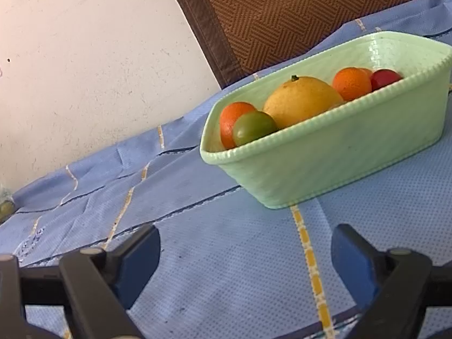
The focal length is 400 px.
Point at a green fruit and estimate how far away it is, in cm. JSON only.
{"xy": [254, 125], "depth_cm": 24.5}
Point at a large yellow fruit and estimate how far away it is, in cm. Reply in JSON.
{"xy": [302, 99], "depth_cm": 25.7}
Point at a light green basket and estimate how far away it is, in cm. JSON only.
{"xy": [371, 133], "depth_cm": 21.9}
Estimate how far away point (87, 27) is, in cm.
51.4
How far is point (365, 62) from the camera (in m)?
0.352
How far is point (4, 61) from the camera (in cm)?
52.7
